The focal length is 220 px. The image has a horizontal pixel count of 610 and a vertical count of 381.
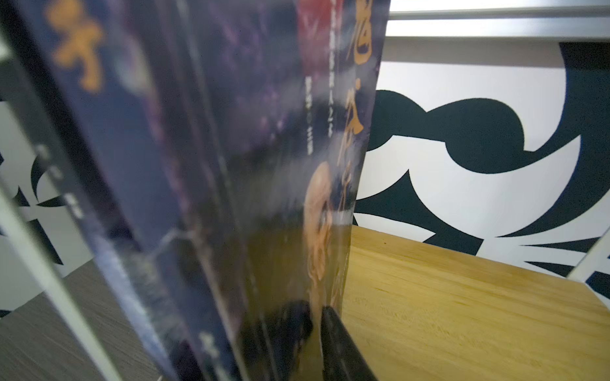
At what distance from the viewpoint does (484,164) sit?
28.8cm

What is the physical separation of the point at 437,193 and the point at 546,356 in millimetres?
190

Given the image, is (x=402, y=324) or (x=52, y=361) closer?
(x=402, y=324)

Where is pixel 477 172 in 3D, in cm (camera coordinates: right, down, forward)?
(21.5, -2.1, 29.4)

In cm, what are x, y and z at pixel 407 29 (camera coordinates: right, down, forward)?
(10.1, -15.1, 23.0)

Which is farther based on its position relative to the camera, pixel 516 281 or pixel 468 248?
pixel 468 248

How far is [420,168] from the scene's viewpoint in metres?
0.311

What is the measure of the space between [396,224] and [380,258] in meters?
0.155

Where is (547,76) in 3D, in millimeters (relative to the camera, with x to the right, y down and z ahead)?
(241, -107, 241)

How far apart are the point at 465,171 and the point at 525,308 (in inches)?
6.24

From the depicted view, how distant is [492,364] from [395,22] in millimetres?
276

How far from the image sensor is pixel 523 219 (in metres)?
0.301

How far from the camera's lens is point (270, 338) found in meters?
0.064

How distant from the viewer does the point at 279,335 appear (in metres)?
0.068

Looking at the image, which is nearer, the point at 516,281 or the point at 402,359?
the point at 402,359

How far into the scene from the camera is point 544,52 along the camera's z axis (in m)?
0.234

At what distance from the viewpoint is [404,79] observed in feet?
0.899

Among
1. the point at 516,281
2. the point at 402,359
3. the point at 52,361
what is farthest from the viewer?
the point at 52,361

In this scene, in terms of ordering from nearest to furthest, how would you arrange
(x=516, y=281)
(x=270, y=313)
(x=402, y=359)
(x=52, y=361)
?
(x=270, y=313) → (x=402, y=359) → (x=516, y=281) → (x=52, y=361)

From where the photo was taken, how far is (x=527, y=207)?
0.965 ft

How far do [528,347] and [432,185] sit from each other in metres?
0.190

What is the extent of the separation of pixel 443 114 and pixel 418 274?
185mm

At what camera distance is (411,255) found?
22.4 centimetres
